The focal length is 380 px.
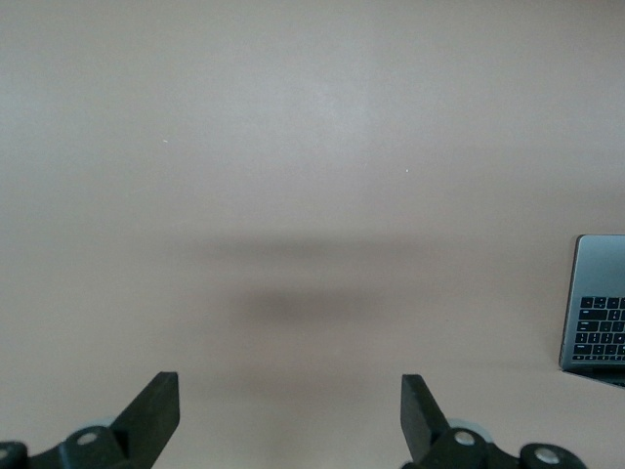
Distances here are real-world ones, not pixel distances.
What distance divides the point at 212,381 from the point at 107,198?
0.306 m

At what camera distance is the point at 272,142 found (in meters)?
0.507

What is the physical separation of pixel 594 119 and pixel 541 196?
0.394 ft

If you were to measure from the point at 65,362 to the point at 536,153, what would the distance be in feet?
2.439

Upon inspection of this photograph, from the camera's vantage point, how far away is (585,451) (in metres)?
0.600

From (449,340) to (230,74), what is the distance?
48.5 cm

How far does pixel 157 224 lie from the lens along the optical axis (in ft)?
1.729

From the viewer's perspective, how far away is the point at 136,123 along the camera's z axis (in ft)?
1.645

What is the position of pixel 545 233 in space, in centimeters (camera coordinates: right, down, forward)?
(32.7, -0.8, 53.4)

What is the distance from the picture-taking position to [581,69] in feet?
1.621

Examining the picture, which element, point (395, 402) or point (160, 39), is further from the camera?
point (395, 402)

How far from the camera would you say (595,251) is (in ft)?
1.756

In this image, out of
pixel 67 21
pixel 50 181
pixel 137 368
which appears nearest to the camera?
pixel 67 21

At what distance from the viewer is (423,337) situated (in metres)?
0.562

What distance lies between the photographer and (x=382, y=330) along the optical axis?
0.559m

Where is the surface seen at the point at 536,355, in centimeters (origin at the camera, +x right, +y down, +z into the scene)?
(33.5, 17.6, 56.9)

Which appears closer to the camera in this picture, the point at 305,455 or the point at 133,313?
the point at 133,313
